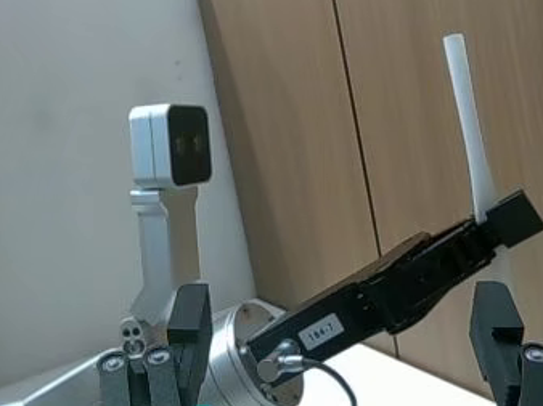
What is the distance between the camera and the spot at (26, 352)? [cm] I'd estimate 89.3 cm.
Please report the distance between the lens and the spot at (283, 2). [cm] Around 71.9 cm.
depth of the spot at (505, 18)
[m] 0.442 m, roughly.
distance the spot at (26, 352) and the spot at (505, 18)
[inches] Roughly 29.8 in in a straight line.
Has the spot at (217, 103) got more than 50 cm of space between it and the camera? yes
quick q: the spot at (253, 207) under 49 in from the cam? yes
